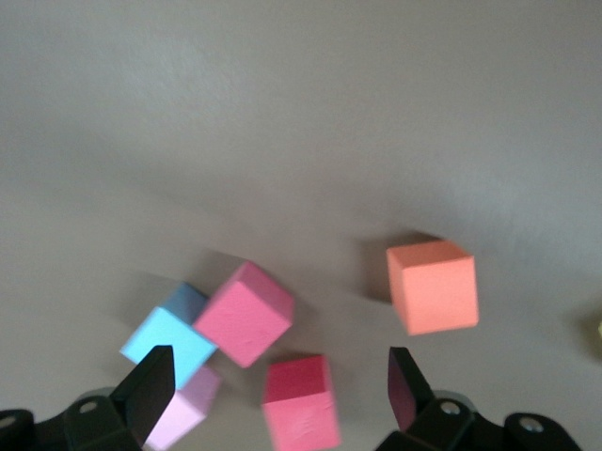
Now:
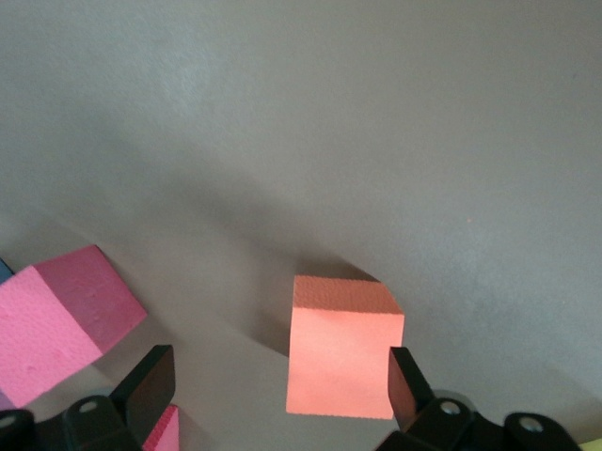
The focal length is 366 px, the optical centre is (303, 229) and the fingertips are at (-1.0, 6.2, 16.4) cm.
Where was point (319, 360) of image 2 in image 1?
[424, 297]
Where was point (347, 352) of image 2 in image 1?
[441, 289]
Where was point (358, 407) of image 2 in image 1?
[457, 321]
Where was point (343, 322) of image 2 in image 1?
[432, 271]
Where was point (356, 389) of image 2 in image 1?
[452, 310]
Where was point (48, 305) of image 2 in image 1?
[251, 302]
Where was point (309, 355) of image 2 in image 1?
[416, 296]
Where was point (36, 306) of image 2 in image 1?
[243, 305]
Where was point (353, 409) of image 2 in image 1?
[453, 323]
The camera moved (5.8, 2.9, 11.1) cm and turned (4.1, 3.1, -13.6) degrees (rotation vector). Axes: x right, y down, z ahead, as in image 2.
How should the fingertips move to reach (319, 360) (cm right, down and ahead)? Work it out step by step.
In image 1: (424, 297)
Lens distortion: small
Without the rotation = (424, 297) rotated by (-4.1, -3.1, 13.6) degrees = (382, 348)
Parallax in x = 382 - 319 = 63 px
Pixels from centre = 382 - 303 = 79 px
Depth = (focal length * move right - pixels from centre * move ahead) / parallax = (366 * 5.8 - 79 * 11.1) / 63 = (2122.8 - 876.9) / 63 = 1245.9 / 63 = 19.8 cm
Right of the camera = (x - centre x) * depth / focal length = (319 - 303) * 19.8 / 366 = 0.9 cm
Down from the camera = (y - centre y) * depth / focal length = (360 - 229) * 19.8 / 366 = 7.1 cm
Offset = (right, down, depth) - fingertips = (0.9, 7.1, 19.8) - (-1.0, 6.2, 16.4) = (1.9, 0.9, 3.4) cm
Between the fingers? no
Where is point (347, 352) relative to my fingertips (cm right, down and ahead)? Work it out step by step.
In image 1: (441, 289)
Lens distortion: small
Without the rotation = (441, 289) rotated by (-4.1, -3.1, 13.6) degrees = (400, 343)
Parallax in x = 400 - 347 = 53 px
Pixels from centre = 400 - 303 = 97 px
Depth = (focal length * move right - pixels from centre * move ahead) / parallax = (366 * 5.8 - 97 * 11.1) / 53 = (2122.8 - 1076.7) / 53 = 1046.1 / 53 = 19.7 cm
Right of the camera = (x - centre x) * depth / focal length = (347 - 303) * 19.7 / 366 = 2.4 cm
Down from the camera = (y - centre y) * depth / focal length = (352 - 229) * 19.7 / 366 = 6.6 cm
Offset = (right, down, depth) - fingertips = (2.4, 6.6, 19.7) - (-1.0, 6.2, 16.4) = (3.4, 0.4, 3.3) cm
Between the fingers? no
